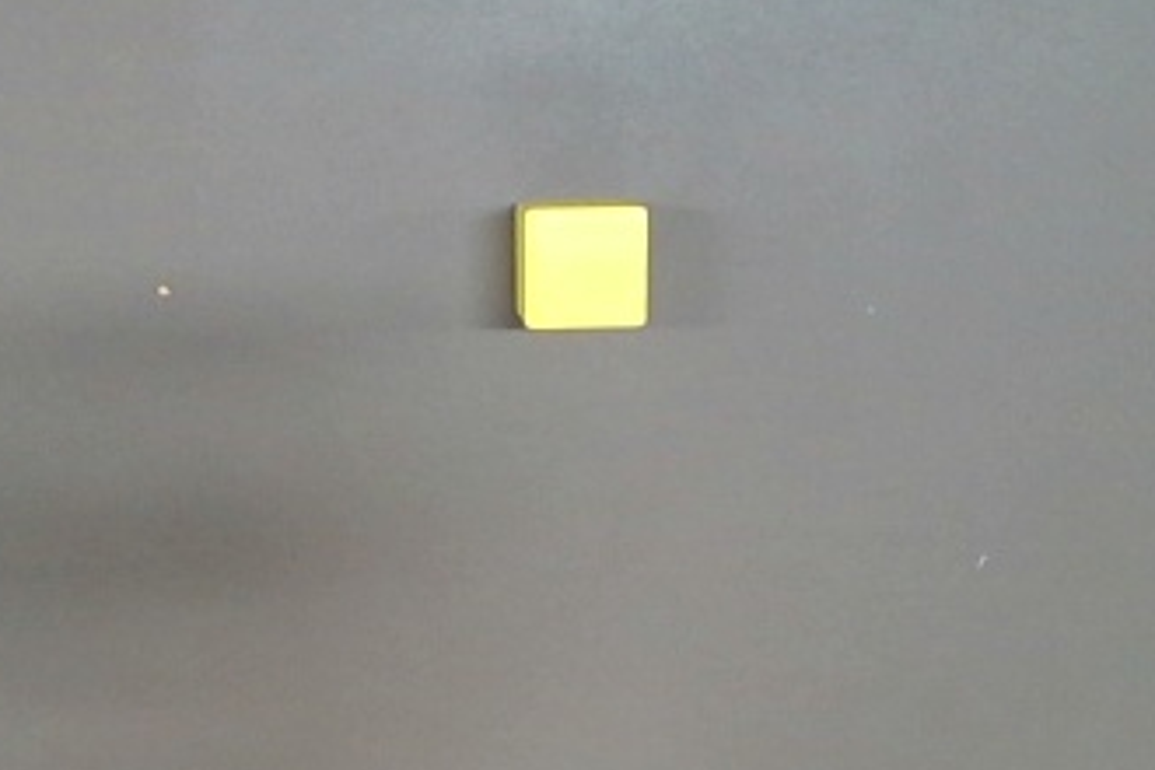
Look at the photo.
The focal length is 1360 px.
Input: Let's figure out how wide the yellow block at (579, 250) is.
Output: 5.2 centimeters.
